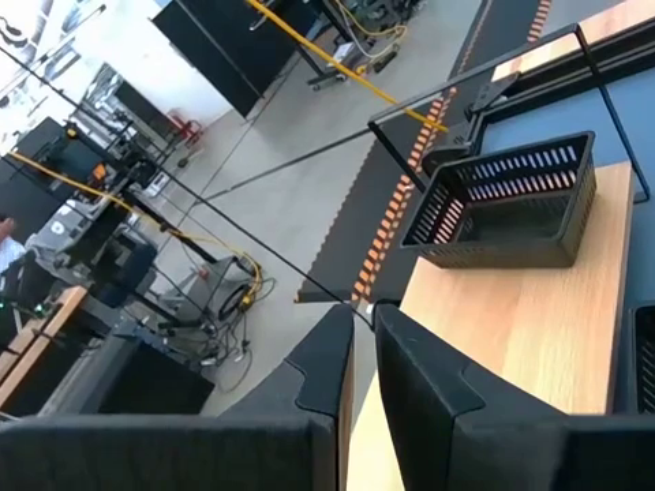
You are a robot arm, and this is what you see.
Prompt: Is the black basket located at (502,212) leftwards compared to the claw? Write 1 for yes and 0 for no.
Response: 0

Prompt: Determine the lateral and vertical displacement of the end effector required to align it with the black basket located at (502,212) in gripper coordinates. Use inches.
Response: 6.5 in to the right, 2.3 in down

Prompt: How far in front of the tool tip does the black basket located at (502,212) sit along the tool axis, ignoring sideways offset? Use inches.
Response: 12.8 in

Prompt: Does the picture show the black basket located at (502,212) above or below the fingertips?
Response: above

